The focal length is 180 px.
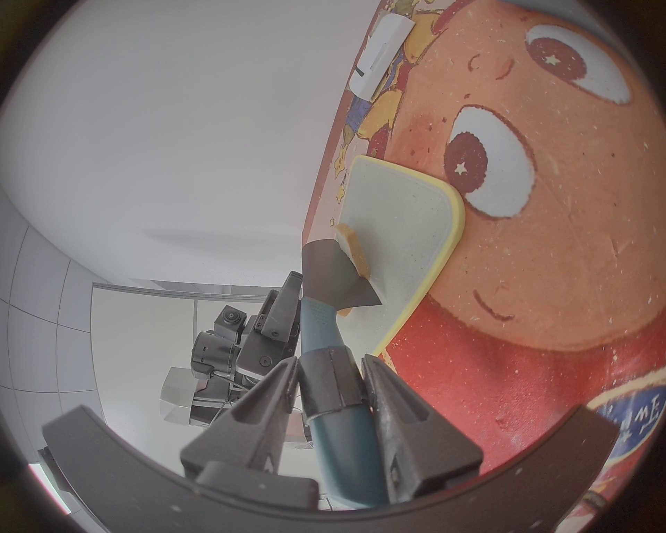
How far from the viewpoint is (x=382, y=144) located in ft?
0.54

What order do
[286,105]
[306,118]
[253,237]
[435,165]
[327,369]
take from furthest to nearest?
[253,237] > [306,118] > [286,105] > [435,165] > [327,369]

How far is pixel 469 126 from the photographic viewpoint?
7.0cm

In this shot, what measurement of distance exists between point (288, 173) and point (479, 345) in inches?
22.62

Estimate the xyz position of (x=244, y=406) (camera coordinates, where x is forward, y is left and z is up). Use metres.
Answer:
(0.050, 0.031, -0.049)

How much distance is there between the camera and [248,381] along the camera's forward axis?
218 millimetres

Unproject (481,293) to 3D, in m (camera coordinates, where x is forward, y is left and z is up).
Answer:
(0.072, -0.072, -0.013)

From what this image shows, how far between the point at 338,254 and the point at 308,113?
381mm

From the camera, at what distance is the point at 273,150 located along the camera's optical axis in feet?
1.37

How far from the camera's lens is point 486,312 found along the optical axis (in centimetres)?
6.8

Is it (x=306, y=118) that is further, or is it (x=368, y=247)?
(x=306, y=118)

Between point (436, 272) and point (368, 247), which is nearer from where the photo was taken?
point (436, 272)

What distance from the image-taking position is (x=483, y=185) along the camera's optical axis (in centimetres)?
7.0

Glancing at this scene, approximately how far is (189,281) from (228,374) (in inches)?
57.25

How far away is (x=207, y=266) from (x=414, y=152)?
52.00 inches

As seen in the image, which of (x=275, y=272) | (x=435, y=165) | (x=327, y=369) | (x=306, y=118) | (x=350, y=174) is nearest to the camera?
(x=327, y=369)

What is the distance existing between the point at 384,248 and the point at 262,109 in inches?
16.88

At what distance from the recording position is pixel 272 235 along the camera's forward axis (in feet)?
2.63

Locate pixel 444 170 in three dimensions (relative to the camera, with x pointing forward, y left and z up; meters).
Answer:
(0.093, -0.070, 0.060)

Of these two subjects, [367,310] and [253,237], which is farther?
[253,237]

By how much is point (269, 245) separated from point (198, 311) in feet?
1.49

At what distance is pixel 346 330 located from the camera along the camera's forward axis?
23.1cm

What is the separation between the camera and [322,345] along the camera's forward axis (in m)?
0.08
